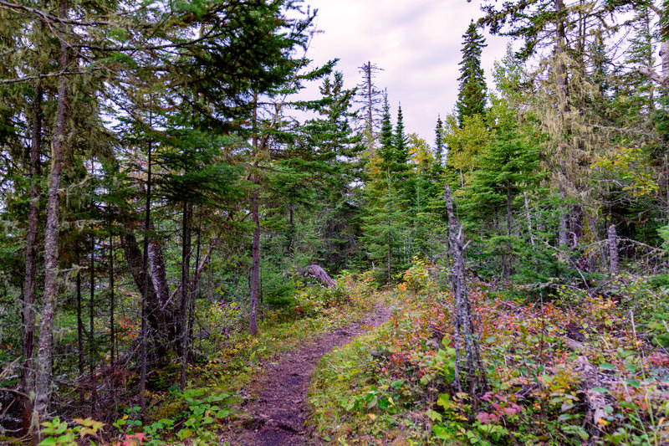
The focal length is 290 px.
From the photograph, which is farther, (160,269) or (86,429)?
(160,269)

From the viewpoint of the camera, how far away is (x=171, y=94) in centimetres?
455

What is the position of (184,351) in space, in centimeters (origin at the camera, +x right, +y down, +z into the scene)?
(-307, 261, 601)

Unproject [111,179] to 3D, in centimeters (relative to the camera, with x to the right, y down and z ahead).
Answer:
(-356, -69, 470)

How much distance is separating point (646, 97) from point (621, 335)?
1792cm

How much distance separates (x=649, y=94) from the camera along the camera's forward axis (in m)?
19.6

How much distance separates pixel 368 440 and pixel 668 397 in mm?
3437

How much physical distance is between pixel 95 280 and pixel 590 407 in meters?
9.16

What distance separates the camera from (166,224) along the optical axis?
8562 mm

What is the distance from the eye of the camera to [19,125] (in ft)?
16.0

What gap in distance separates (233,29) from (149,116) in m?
2.68

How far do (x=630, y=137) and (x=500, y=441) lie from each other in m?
11.0

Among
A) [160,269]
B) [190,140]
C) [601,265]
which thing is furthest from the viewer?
[601,265]

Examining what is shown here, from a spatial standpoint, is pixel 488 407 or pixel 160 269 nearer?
pixel 488 407

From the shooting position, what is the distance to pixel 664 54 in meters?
8.98

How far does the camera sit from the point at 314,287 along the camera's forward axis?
48.1 feet

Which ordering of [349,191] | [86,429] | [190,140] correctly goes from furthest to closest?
[349,191] > [190,140] > [86,429]

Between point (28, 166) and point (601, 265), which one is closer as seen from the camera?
point (28, 166)

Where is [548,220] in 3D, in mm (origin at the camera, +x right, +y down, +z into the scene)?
(6410, -75, 8797)

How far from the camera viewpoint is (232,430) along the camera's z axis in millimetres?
5215

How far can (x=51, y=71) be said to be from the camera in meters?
4.48

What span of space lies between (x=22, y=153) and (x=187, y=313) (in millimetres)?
4931

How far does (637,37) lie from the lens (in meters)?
22.0
